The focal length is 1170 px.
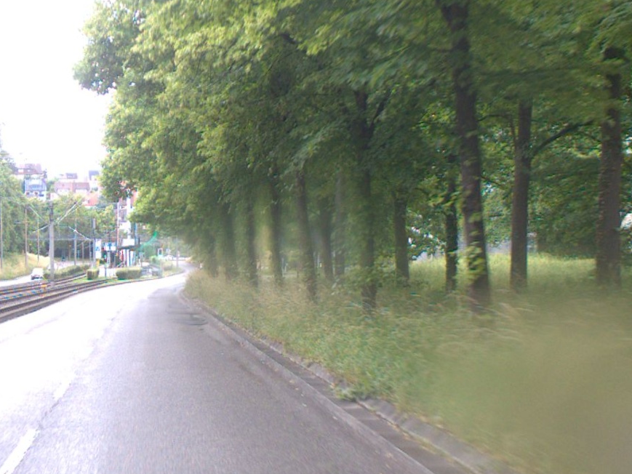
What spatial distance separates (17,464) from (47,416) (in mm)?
2896

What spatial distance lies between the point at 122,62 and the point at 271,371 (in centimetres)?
855

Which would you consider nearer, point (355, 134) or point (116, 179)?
point (355, 134)

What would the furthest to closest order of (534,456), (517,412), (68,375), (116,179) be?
(116,179) → (68,375) → (517,412) → (534,456)

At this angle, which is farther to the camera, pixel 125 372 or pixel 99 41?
pixel 99 41

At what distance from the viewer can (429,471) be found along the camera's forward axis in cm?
879

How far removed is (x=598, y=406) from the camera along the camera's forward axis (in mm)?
6739

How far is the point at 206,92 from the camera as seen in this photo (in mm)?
18646

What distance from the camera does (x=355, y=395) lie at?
13.2m

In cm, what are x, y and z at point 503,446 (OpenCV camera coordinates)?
(132, 143, 855)

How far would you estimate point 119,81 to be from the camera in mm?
26402

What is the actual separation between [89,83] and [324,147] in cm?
707

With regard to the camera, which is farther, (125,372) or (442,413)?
(125,372)

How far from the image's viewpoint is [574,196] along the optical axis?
120 feet

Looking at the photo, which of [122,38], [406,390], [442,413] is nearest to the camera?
[442,413]

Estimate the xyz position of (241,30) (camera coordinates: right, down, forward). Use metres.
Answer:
(-1.13, -2.96, 17.74)

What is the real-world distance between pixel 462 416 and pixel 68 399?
17.6 ft

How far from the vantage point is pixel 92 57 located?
23.5m

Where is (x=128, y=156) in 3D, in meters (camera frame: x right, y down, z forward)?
(-6.20, -2.53, 38.46)

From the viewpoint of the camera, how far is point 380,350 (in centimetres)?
1440

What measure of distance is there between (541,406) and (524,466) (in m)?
0.41

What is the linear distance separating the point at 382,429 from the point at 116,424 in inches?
106

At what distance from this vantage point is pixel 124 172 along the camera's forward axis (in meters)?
46.0
